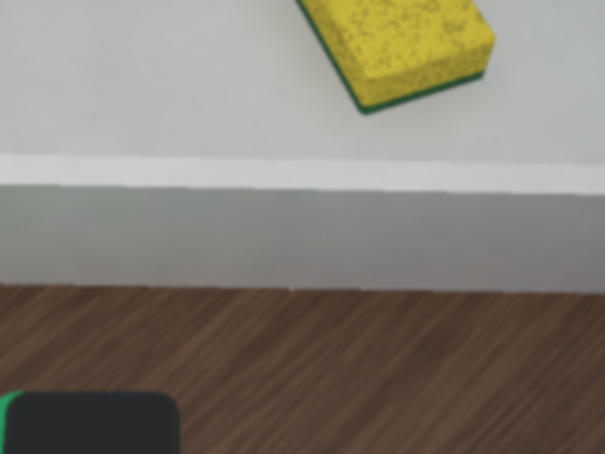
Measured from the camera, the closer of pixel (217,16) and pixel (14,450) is pixel (14,450).
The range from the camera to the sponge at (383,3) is 601 millimetres.
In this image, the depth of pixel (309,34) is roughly 626 millimetres.
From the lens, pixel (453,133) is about 602 millimetres away.
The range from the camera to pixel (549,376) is 543 millimetres.
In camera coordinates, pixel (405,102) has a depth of 607 millimetres.
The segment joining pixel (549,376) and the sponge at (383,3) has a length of 185 millimetres.
